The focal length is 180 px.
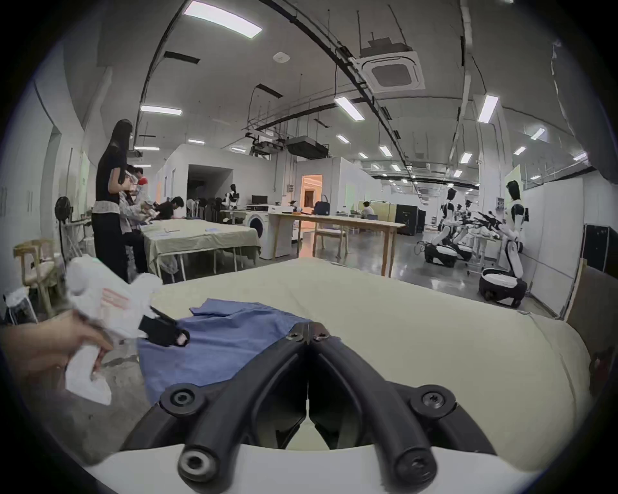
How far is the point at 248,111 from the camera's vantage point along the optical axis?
5.825 meters

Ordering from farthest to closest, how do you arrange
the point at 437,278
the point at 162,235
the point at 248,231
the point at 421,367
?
1. the point at 437,278
2. the point at 248,231
3. the point at 162,235
4. the point at 421,367

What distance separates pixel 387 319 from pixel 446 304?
382mm

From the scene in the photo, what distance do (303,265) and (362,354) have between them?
799 mm

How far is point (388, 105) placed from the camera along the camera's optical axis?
15.963ft

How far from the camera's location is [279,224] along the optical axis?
2.635 meters

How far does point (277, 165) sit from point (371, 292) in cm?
817.8

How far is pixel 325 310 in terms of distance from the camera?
65.1 centimetres

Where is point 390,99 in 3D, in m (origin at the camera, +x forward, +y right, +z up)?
(4.529, 2.796, 5.091)

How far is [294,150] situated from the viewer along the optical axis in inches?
254.37

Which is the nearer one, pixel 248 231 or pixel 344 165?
pixel 248 231

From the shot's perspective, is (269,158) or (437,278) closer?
(437,278)

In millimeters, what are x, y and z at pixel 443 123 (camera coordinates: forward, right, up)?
(4650, 5117, 4735)

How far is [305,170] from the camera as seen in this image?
7.743 m

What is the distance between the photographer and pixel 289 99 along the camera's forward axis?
533.3 centimetres

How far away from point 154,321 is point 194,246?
55.02 inches

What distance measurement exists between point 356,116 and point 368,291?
186.35 inches

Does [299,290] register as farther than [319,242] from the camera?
No

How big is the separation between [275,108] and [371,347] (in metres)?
8.172

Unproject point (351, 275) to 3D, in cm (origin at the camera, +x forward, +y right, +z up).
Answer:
(105.6, 25.0, -16.6)

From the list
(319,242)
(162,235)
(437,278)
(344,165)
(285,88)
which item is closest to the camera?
(162,235)

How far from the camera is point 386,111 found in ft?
17.287

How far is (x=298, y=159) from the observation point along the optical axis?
7962 mm
